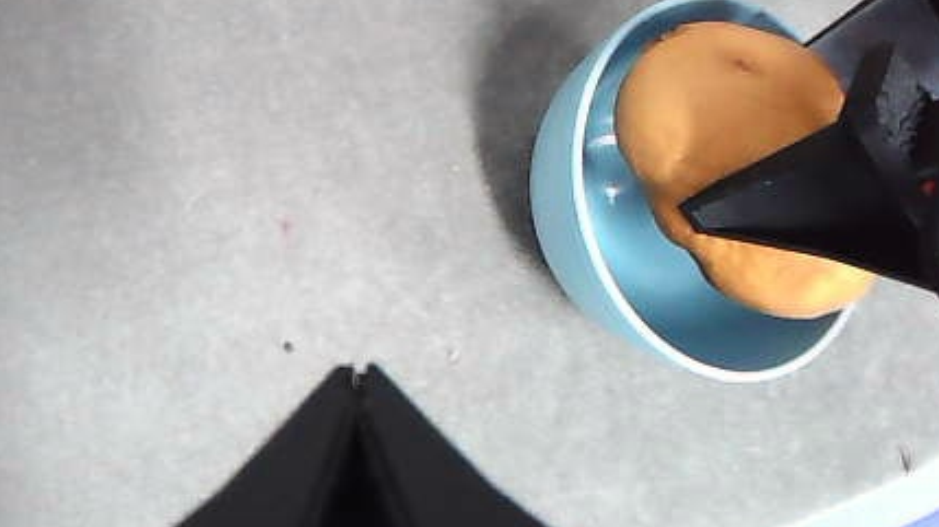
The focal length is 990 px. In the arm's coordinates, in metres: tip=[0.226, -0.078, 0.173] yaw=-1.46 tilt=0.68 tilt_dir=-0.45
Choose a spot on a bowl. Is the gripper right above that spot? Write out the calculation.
Bowl: pixel (581, 200)
Going straight down, the gripper lands at: (117, 421)
Gap right in the picture ~ 0.119 m
Gap up in the picture ~ 0.061 m
Picture right, in the arm's axes = (cos(yaw), sin(yaw)) = (cos(-1.46), sin(-1.46)) = (0.111, -0.994)
Picture up, in the arm's axes = (-sin(yaw), cos(yaw)) = (0.994, 0.111)
Move = gap right * picture right + gap up * picture up = 0.119 * (0.111, -0.994) + 0.061 * (0.994, 0.111) = (0.074, -0.112) m
New position = tip + move = (0.226, -0.078) + (0.074, -0.112) = (0.300, -0.190) m
Distance to move = sqrt(0.074**2 + (-0.112)**2) = 0.134 m
Lined up (within 0.02 m)? 0.134 >= 0.02, so no
